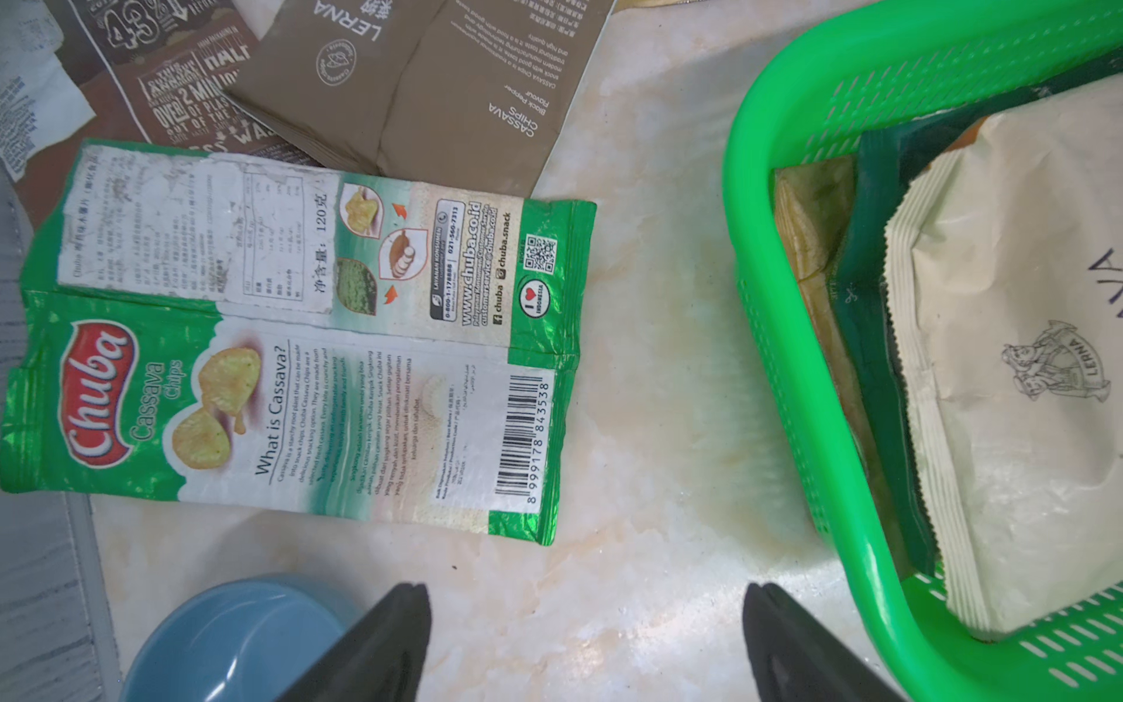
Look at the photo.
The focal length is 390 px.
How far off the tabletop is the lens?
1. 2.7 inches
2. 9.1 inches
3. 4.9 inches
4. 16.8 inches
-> 2
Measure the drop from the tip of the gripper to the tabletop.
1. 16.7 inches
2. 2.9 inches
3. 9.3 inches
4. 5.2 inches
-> 4
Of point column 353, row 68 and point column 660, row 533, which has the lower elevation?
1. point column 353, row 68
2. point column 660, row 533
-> 2
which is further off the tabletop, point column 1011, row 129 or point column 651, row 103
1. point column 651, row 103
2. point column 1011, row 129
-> 2
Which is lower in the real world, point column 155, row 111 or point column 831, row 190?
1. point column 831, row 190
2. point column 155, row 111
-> 2
